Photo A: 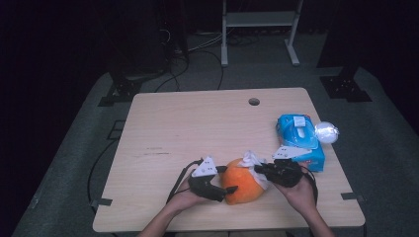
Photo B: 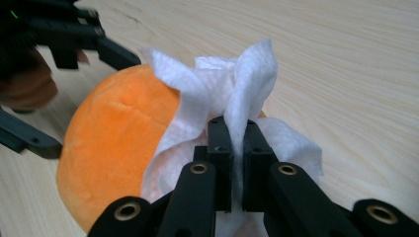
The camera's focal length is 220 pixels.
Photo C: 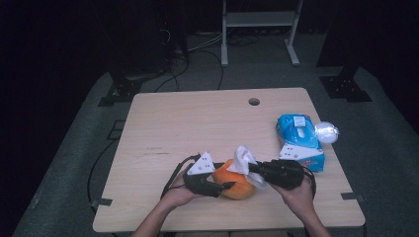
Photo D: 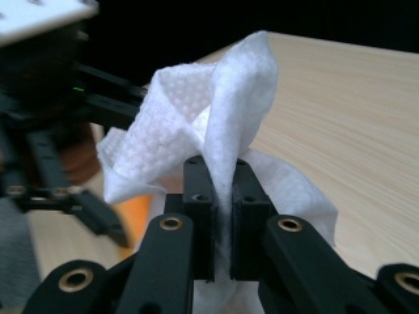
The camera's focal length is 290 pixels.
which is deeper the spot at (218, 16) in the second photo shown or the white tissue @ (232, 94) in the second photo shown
the spot at (218, 16) in the second photo shown

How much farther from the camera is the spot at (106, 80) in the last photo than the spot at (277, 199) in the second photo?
0.132 meters

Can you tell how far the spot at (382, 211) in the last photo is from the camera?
0.263 meters

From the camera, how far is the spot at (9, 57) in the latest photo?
0.126 meters

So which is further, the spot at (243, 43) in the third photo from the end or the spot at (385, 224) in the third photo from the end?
the spot at (243, 43) in the third photo from the end

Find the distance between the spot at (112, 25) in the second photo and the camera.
0.363 meters

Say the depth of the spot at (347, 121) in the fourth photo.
0.370 meters

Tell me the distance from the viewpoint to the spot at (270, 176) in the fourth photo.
0.112 meters

